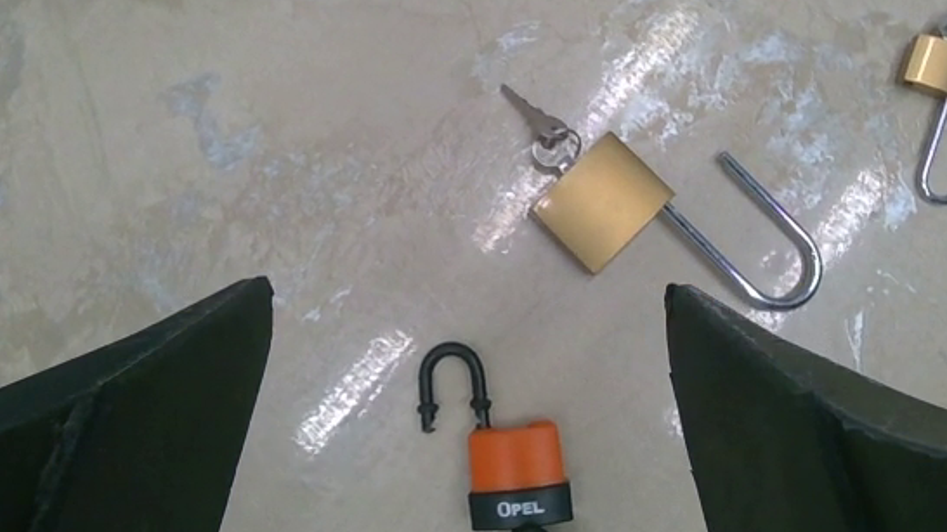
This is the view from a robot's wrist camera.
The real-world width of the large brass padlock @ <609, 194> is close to 0.055 metres.
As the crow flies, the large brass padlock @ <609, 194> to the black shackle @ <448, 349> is 0.107 metres.
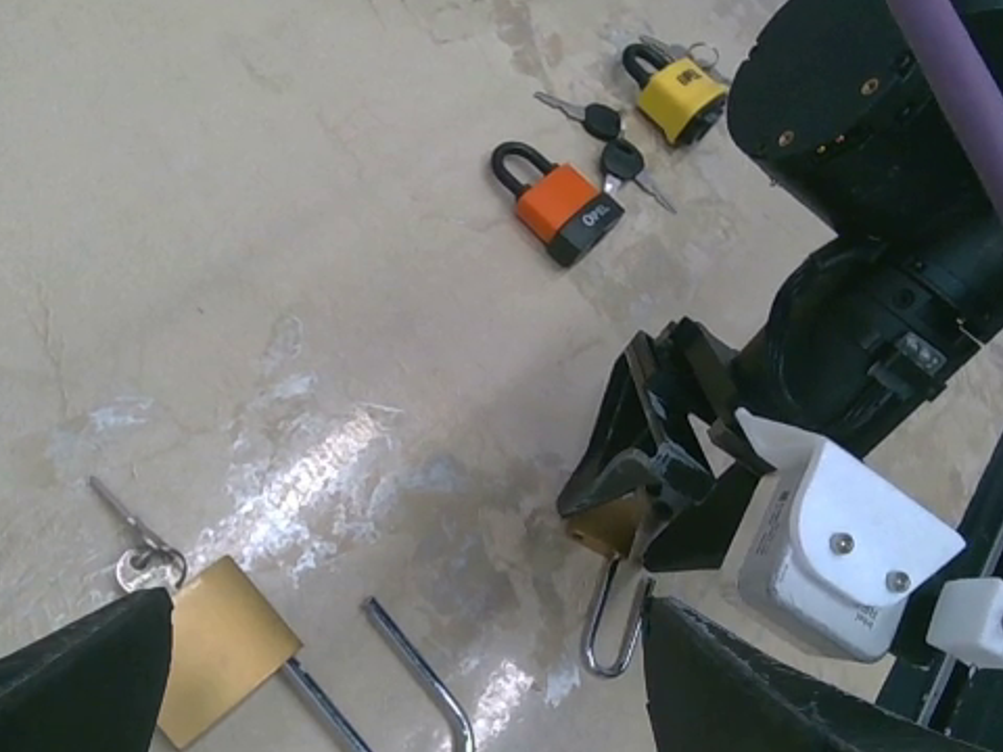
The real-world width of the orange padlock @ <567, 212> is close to 0.040 metres.
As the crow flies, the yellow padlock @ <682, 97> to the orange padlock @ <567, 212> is 0.125 metres.
